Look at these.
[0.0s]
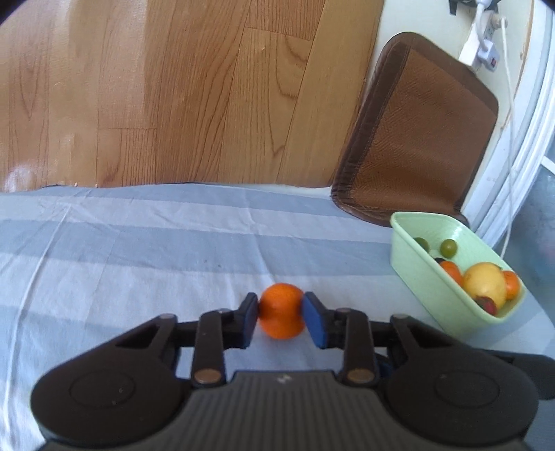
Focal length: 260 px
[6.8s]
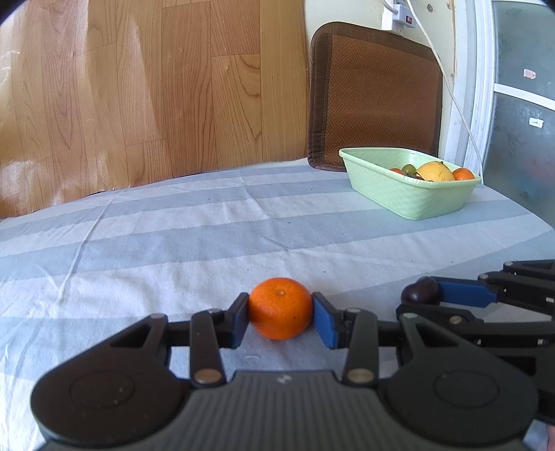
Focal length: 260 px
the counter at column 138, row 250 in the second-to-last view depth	209 millimeters
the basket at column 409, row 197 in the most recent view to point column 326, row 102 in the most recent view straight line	298 millimeters
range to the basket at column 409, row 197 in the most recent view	262 millimeters
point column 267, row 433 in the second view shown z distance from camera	42 millimeters
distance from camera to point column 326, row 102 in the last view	454 millimeters
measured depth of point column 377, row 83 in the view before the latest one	297 millimeters
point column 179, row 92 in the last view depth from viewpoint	384 millimeters
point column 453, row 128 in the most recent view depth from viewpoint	561 millimeters
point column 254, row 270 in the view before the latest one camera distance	227 millimeters
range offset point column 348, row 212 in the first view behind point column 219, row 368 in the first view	321 millimeters
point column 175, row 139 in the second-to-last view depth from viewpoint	301 millimeters
